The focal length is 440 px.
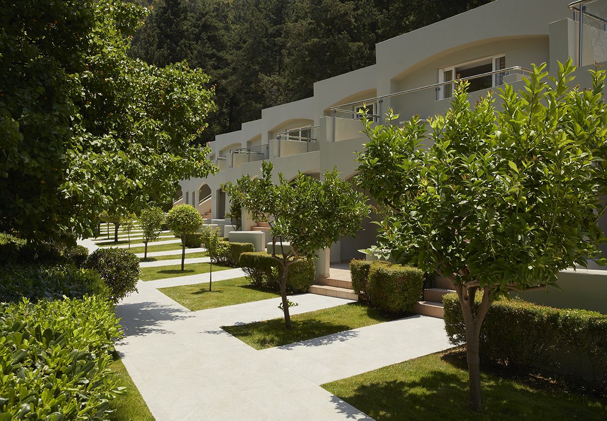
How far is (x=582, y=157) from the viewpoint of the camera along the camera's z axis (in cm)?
412

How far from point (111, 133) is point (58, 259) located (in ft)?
11.0

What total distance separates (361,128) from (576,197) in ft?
38.1

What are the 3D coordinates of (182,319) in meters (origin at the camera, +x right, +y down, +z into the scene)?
(-2.88, 2.60, 10.40)

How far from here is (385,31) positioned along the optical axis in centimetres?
3400

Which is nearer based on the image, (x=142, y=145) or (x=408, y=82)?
(x=142, y=145)

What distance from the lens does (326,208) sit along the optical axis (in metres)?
8.68

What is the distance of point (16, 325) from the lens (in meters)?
3.47

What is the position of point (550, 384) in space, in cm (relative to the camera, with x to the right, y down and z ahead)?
(353, 250, 628)

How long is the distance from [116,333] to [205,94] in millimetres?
8135

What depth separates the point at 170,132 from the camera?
10.4 m

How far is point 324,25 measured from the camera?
3638 centimetres

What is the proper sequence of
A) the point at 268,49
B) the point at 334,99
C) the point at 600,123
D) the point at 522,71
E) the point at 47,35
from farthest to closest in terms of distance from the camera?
the point at 268,49
the point at 334,99
the point at 522,71
the point at 47,35
the point at 600,123

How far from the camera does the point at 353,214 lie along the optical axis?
8875 mm

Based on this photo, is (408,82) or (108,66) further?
(408,82)

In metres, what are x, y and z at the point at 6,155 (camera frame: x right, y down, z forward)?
(-3.58, -0.66, 5.29)

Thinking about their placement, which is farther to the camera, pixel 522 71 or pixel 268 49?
pixel 268 49

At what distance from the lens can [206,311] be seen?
11.2 m

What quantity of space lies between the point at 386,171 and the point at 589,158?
228 cm

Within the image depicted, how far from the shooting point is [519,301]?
7023 mm

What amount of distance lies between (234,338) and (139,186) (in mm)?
3599

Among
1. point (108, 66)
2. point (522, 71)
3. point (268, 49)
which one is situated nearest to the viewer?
point (108, 66)

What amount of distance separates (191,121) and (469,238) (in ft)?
26.7
